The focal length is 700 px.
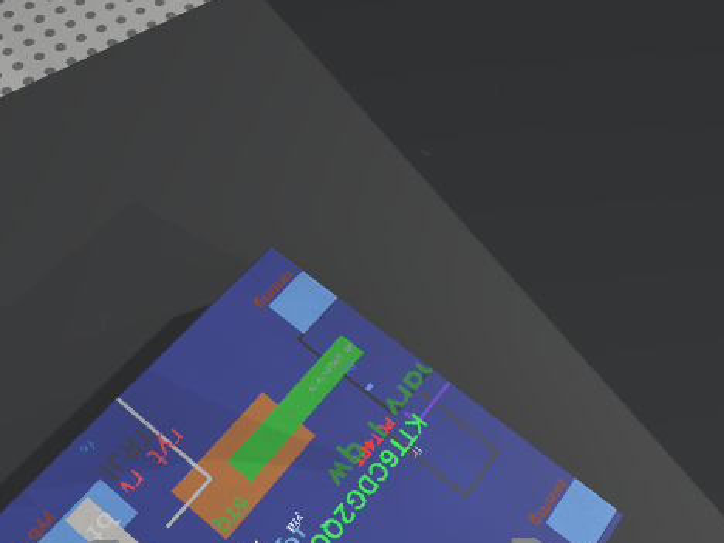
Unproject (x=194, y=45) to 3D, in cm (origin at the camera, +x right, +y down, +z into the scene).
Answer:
(-6.9, -9.3, 30.1)

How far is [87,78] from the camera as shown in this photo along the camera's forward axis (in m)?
0.292

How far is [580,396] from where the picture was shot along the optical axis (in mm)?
236

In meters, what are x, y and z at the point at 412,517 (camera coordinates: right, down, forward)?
(0.014, 0.069, 0.193)

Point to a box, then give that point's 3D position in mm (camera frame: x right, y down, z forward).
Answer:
(293, 463), at (-19, 55, 199)

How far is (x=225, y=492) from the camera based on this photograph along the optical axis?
19.6 cm

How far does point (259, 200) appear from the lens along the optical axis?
26.9 cm

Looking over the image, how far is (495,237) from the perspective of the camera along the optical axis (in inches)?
10.37

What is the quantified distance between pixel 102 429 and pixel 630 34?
268mm

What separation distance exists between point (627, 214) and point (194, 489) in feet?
0.613

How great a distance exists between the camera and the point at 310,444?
0.202 meters

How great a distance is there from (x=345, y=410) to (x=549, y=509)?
0.066 metres

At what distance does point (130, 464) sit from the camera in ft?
0.653

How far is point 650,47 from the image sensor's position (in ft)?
1.008
